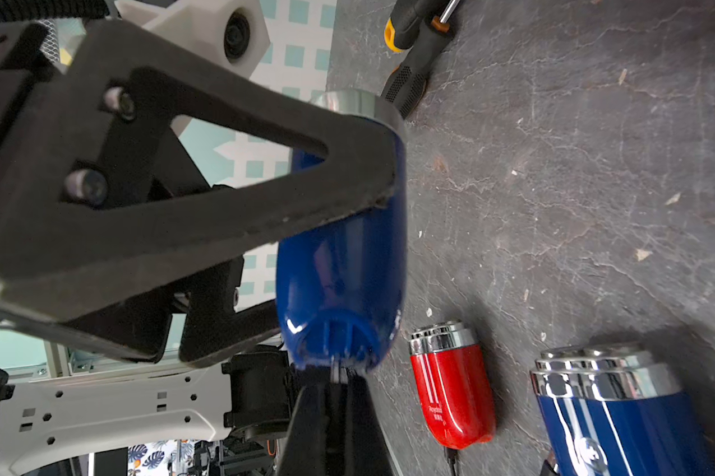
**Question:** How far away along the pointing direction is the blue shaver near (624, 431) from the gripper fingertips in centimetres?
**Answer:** Approx. 3 cm.

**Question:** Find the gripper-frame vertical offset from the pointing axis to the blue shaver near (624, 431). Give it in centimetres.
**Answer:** Down 4 cm.

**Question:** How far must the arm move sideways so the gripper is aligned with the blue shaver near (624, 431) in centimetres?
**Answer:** Right 11 cm.

